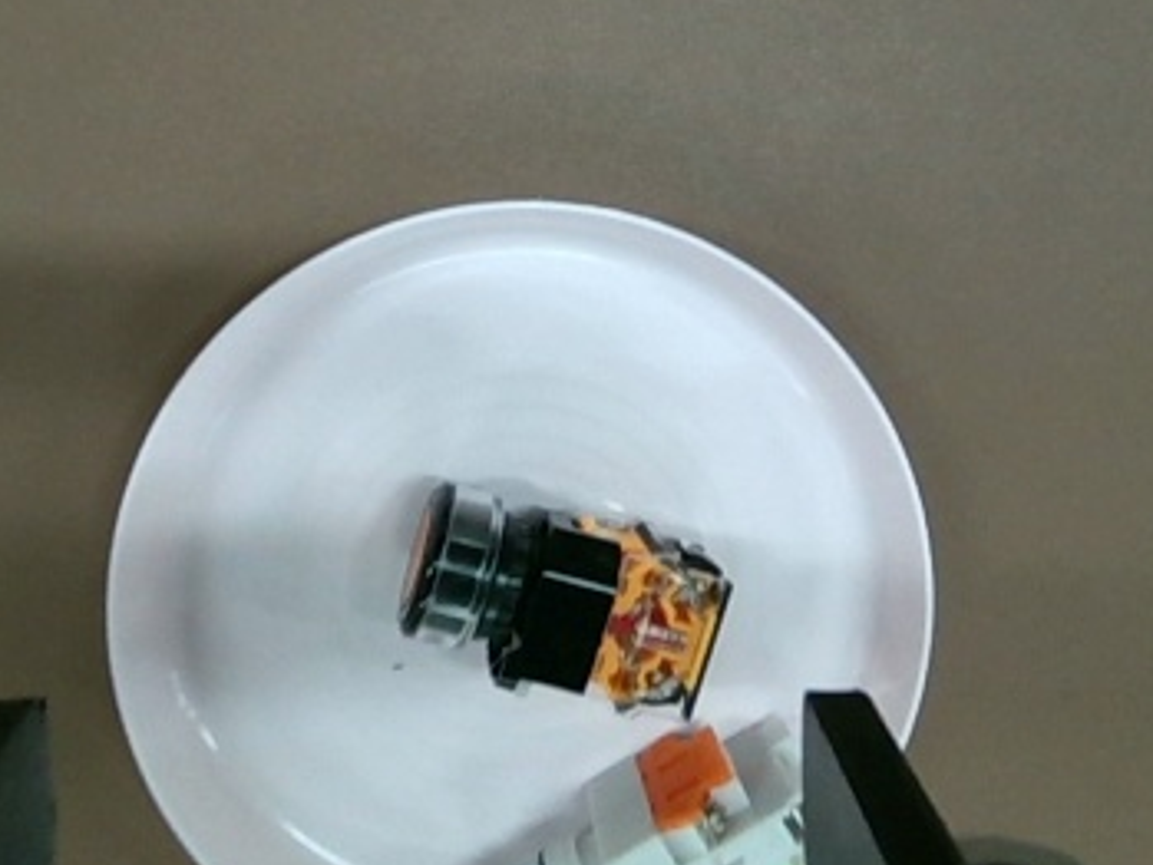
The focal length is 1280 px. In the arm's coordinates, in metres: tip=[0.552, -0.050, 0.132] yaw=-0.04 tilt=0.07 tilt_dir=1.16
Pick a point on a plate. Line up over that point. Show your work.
Plate: at (556, 354)
Spot straight below the gripper: (442, 497)
Gap right in the picture ~ 0.026 m
Gap up in the picture ~ 0.029 m
Picture right, in the arm's axes = (cos(yaw), sin(yaw)) = (cos(-0.04), sin(-0.04)) = (0.999, -0.040)
Picture up, in the arm's axes = (-sin(yaw), cos(yaw)) = (0.040, 0.999)
Move = gap right * picture right + gap up * picture up = 0.026 * (0.999, -0.040) + 0.029 * (0.040, 0.999) = (0.027, 0.028) m
New position = tip + move = (0.552, -0.050) + (0.027, 0.028) = (0.579, -0.022) m
Distance to move = sqrt(0.027**2 + 0.028**2) = 0.039 m
Lined up before the move (within 0.02 m)? 0.039 >= 0.02, so no
